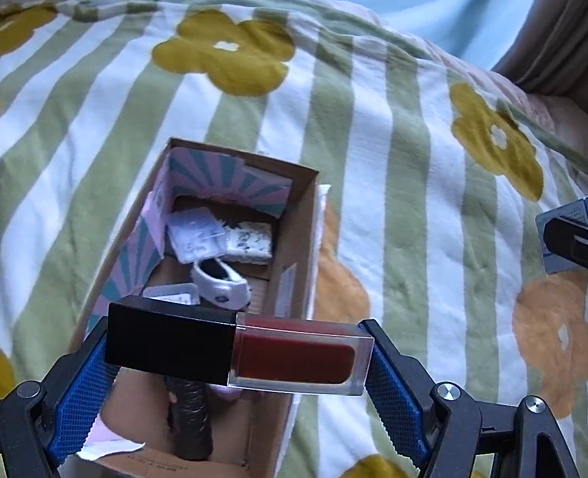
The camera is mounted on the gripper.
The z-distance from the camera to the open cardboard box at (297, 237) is 13.5in.
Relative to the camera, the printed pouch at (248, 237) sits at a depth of 15.1in.
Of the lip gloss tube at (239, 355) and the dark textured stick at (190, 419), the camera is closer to the lip gloss tube.
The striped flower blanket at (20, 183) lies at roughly 13.0in from the camera.
